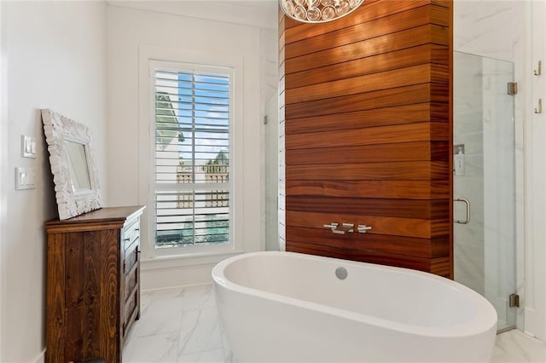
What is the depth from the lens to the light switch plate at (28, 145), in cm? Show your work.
Edge pixels: (28, 136), (29, 158)
Physical size parallel to the image plane ≈ 11.6 cm
Size in pixels = √((29 - 28)² + (158 - 136)²) = 22 px
Focal length ≈ 280 px
Distance from the camera = focal length · physical size / size in pixels = 280 · 11.6 / 22 = 147.6 cm
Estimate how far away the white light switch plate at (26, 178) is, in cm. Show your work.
Edge pixels: (25, 167), (25, 190)
Physical size parallel to the image plane ≈ 11.7 cm
Size in pixels = 190 - 167 = 23 px
Distance from the camera = focal length · physical size / size in pixels = 280 · 11.7 / 23 = 142.4 cm
